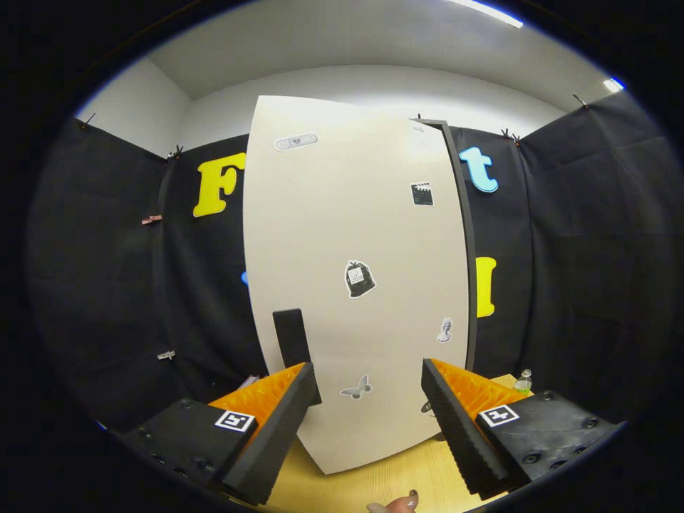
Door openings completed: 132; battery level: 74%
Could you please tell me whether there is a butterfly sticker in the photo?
Yes, there is a butterfly sticker.

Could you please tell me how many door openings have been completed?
132 door openings

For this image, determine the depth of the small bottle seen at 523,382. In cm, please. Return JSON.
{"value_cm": 44.1}

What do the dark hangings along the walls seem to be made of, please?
Black fabric

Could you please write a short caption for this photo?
A two-fingered gripper faces a pale panel decorated with black-and-white stickers, with dark curtains behind it.

